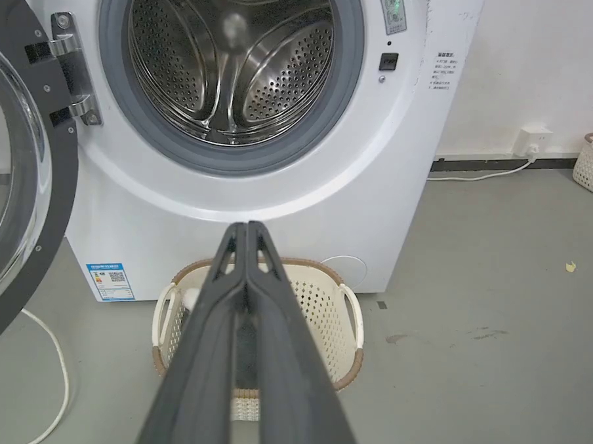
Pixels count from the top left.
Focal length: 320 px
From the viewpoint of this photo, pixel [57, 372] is 52.4 cm away.
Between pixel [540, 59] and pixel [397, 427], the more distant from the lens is pixel [540, 59].
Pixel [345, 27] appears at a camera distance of 39.2 cm.
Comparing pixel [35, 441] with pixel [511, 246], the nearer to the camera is pixel [35, 441].
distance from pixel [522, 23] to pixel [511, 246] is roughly 61.7 cm
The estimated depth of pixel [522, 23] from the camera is 91.2 cm.
